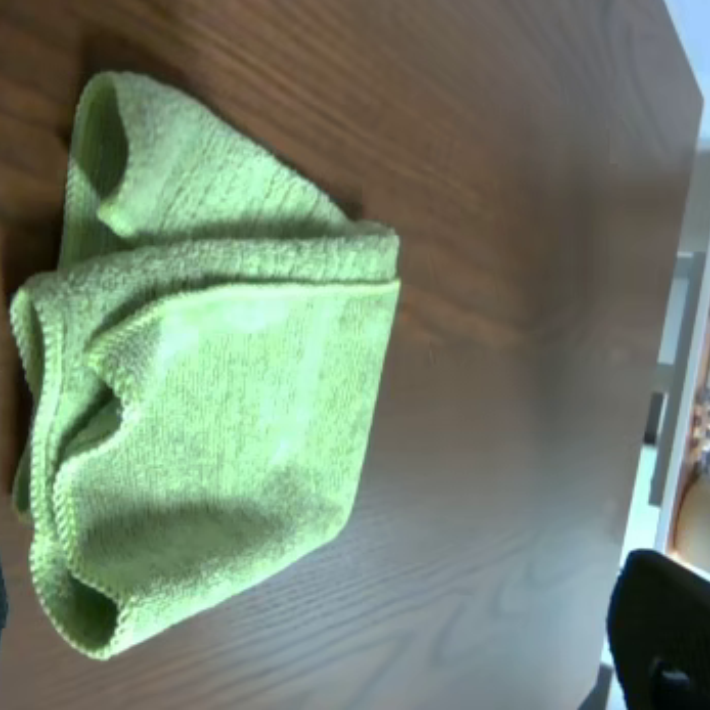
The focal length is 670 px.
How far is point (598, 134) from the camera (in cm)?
53.6
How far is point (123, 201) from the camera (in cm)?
16.6
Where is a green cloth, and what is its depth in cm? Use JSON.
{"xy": [203, 324], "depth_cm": 19.7}
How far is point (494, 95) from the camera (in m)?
0.379
